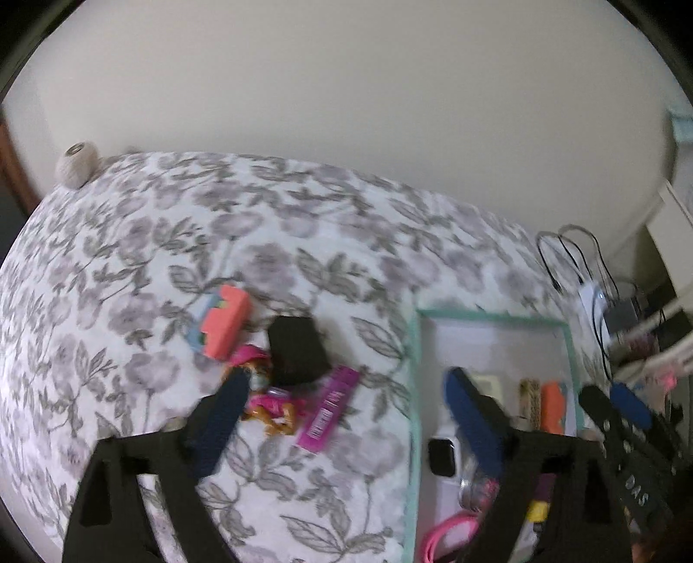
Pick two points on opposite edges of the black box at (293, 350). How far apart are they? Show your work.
Actual size ~ 4.6 cm
Edge pixels: (270, 352), (324, 348)
Size in pixels = sqrt((324 - 270)**2 + (352 - 348)**2) = 54 px
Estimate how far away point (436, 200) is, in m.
0.37
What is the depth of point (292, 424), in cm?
19.0
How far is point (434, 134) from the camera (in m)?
0.33
